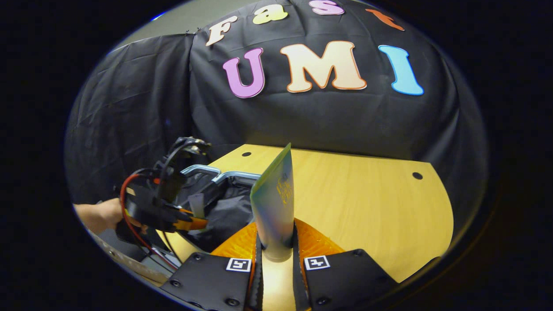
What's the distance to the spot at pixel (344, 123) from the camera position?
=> About 592 millimetres.
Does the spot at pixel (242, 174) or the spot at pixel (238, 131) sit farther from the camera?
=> The spot at pixel (238, 131).
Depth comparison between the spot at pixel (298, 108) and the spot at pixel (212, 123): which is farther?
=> The spot at pixel (212, 123).
